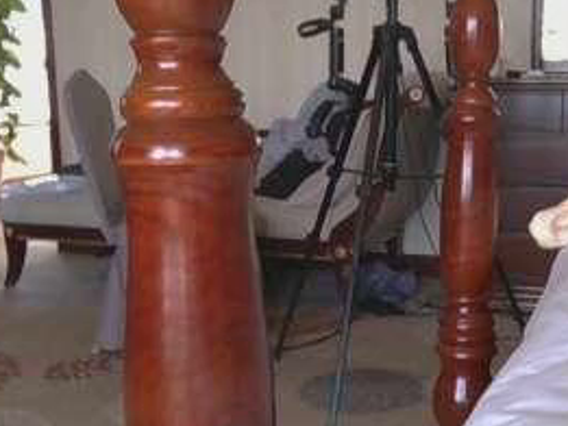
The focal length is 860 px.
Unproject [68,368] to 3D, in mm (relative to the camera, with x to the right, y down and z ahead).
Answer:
(-646, 474, 2682)

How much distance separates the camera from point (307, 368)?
8.628ft

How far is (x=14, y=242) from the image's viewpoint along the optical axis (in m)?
3.816

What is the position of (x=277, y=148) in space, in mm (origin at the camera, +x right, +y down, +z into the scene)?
(-20, -278, 3798)

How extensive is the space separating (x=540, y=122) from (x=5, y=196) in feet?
7.281

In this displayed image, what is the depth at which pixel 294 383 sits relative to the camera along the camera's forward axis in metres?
2.502

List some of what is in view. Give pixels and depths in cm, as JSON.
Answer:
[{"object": "tripod", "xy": [388, 131], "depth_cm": 222.8}]

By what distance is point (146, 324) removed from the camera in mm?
531

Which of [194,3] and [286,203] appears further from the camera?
[286,203]

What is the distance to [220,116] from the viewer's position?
0.515m

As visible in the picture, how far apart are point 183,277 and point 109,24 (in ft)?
13.106

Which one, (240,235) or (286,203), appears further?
(286,203)

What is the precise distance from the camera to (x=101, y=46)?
433.5 cm

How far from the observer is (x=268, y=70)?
4014 mm

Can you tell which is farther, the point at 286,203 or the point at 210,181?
the point at 286,203

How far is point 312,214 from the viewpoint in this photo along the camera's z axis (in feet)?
10.619

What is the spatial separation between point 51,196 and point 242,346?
128.89 inches

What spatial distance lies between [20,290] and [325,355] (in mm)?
1578
